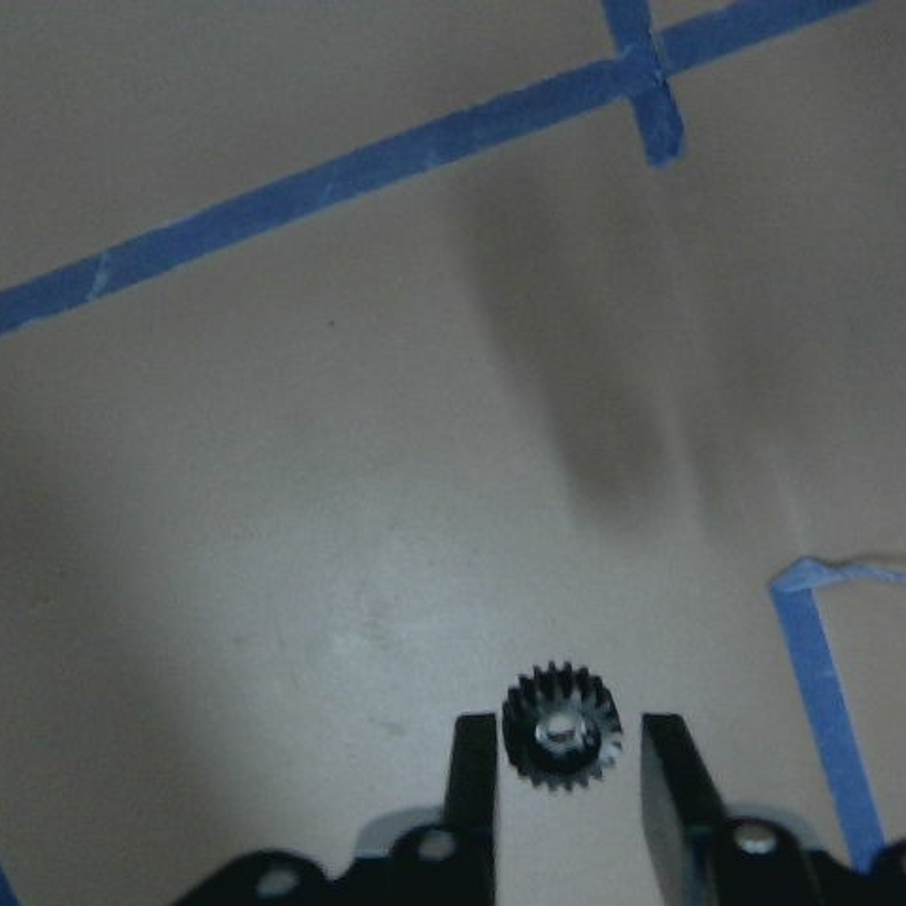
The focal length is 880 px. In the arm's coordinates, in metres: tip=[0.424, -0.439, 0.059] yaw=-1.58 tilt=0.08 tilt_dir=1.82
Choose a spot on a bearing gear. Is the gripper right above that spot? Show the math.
Bearing gear: pixel (557, 721)
Going straight down, the gripper lands at: (569, 720)
Offset right in the image ≈ -0.002 m
Offset up in the image ≈ 0.000 m
Image right, in the arm's axes = (cos(yaw), sin(yaw)) = (cos(-1.58), sin(-1.58)) = (-0.009, -1.000)
Image up, in the arm's axes = (-sin(yaw), cos(yaw)) = (1.000, -0.009)
Move = offset right × image right + offset up × image up = -0.002 × (-0.009, -1.000) + 0.000 × (1.000, -0.009) = (0.000, 0.002) m
New position = tip + move = (0.424, -0.439) + (0.000, 0.002) = (0.424, -0.437) m
Distance to move = √(0.000² + 0.002²) = 0.002 m
Lined up (within 0.02 m)? 0.002 < 0.02, so yes
